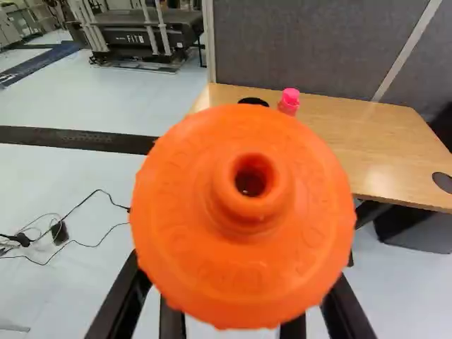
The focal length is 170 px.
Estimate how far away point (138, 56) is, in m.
2.676
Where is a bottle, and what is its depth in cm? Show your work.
Position in the image: (289, 102)
Edge pixels: (281, 97), (298, 104)
Size in the image = sqrt((298 - 281)^2 + (104 - 97)^2) = 18 px
Actual size ≈ 5.9 cm
Distance from the camera = focal length * actual size / size in the image = 170 * 5.9 / 18 = 55.7 cm
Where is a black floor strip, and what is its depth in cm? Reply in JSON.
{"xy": [104, 141], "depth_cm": 168.6}
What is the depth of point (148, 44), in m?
2.477
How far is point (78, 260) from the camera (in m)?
1.013
